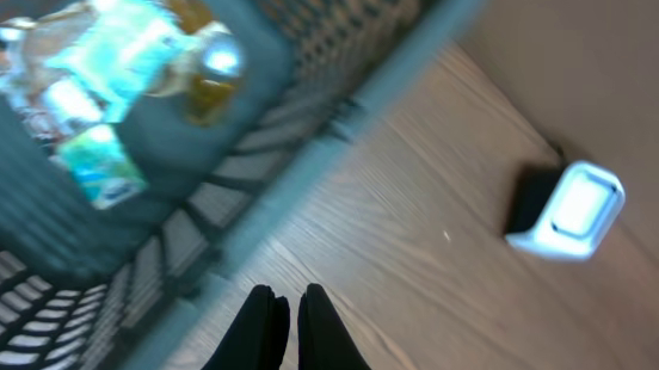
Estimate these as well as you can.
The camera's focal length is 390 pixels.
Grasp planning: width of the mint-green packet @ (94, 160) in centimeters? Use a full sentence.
The real-world width of the mint-green packet @ (94, 160) is close to 5.1 centimeters.
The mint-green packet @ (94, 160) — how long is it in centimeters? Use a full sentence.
Taking its longest dimension, the mint-green packet @ (94, 160) measures about 7.2 centimeters.
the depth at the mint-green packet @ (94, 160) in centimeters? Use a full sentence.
From the viewpoint of this photo, the mint-green packet @ (94, 160) is 36.0 centimeters away.
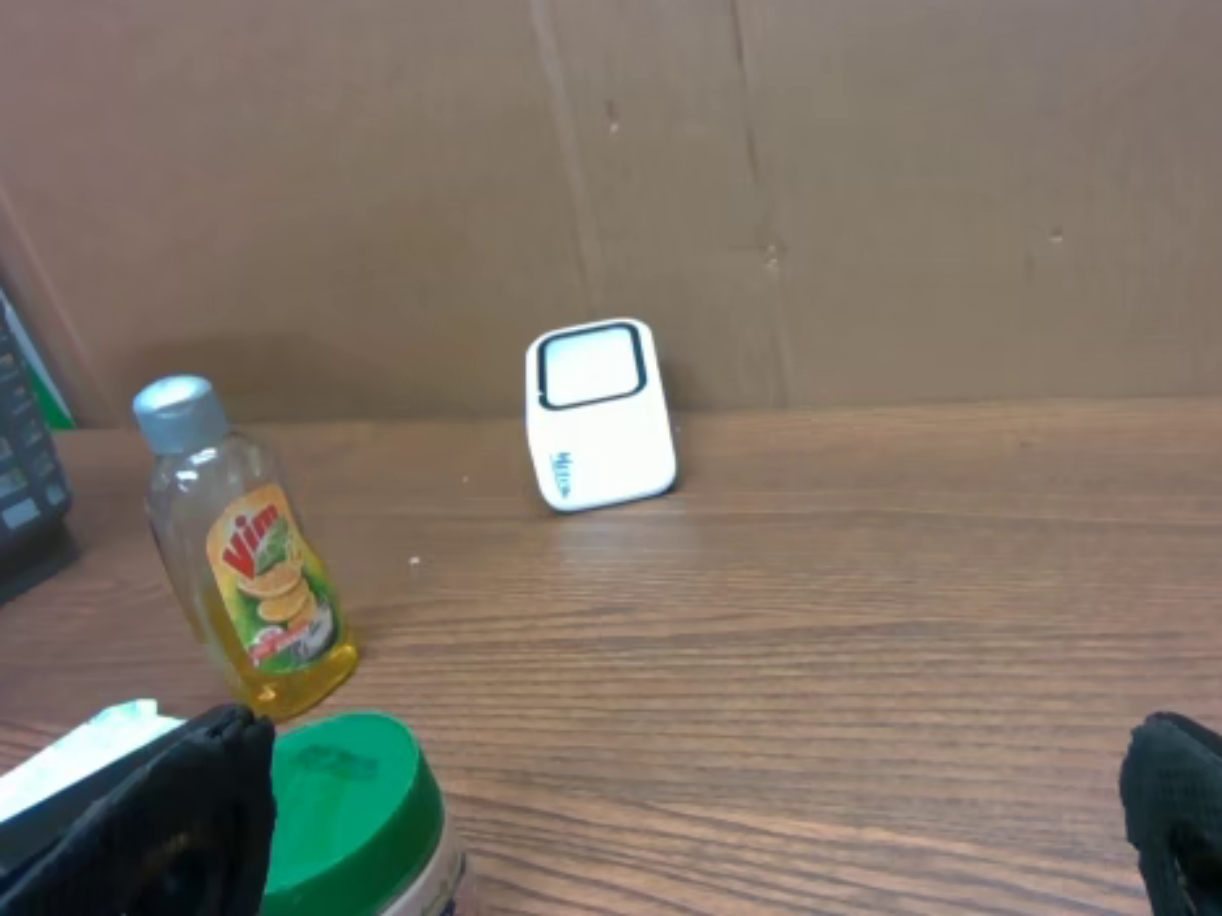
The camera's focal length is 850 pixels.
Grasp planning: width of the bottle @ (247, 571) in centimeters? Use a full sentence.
The real-world width of the bottle @ (247, 571) is close to 6.4 centimeters.
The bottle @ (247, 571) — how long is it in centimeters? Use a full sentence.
Taking its longest dimension, the bottle @ (247, 571) measures about 16.5 centimeters.
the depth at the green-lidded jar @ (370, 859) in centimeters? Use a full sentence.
From the viewpoint of this photo, the green-lidded jar @ (370, 859) is 22.6 centimeters away.
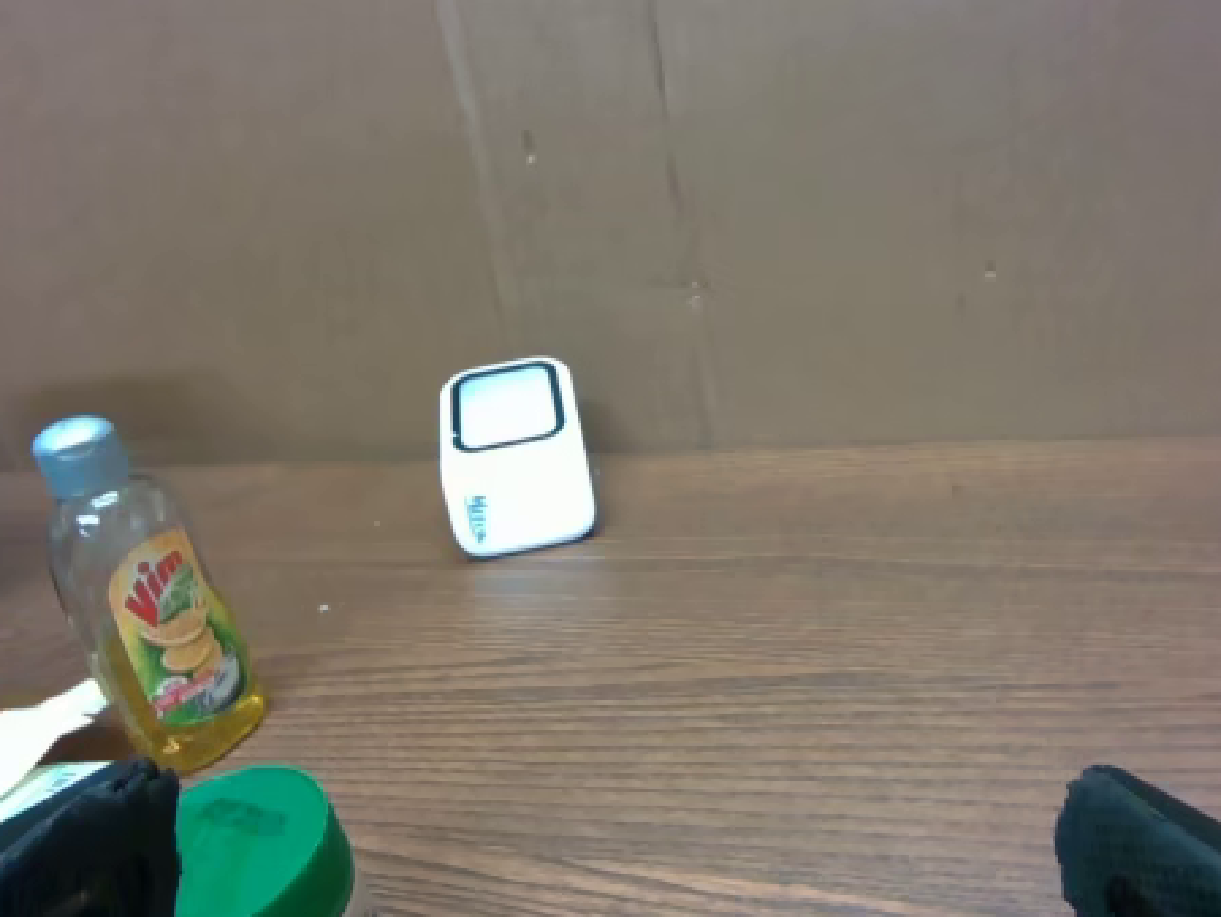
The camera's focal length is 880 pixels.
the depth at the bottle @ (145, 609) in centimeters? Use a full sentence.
From the viewpoint of this photo, the bottle @ (145, 609) is 37.8 centimeters away.
